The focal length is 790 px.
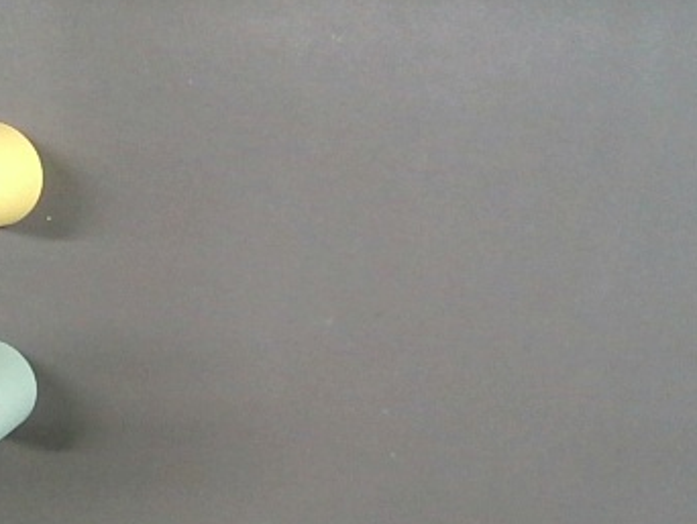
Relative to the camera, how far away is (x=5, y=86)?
0.541m

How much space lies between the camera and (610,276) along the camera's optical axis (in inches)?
24.80

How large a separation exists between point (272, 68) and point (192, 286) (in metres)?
0.169

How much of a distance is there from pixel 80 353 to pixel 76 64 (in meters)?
0.214

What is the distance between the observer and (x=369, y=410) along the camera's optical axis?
24.54 inches

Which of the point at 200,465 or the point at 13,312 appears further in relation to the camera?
the point at 200,465

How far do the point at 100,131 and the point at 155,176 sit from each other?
0.165 feet

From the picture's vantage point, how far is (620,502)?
668mm

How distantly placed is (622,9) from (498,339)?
254mm

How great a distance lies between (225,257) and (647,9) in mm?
350

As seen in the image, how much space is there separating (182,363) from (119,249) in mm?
100

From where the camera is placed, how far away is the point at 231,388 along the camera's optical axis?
23.80 inches

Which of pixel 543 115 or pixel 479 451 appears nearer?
pixel 543 115

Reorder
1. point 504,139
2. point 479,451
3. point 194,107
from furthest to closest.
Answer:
point 479,451
point 504,139
point 194,107

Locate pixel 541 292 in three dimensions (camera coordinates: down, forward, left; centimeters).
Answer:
(2.4, 62.5, -14.5)

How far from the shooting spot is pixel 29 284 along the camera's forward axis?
1.864 feet

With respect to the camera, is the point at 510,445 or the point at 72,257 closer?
the point at 72,257

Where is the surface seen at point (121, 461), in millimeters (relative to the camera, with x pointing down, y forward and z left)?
(159, 603, 180)

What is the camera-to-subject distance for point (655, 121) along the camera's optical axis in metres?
0.613

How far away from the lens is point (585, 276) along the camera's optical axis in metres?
0.627

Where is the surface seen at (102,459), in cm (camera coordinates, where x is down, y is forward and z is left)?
(15.7, 60.0, 19.5)

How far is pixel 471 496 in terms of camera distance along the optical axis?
2.130 feet

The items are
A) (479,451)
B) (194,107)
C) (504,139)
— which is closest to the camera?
(194,107)
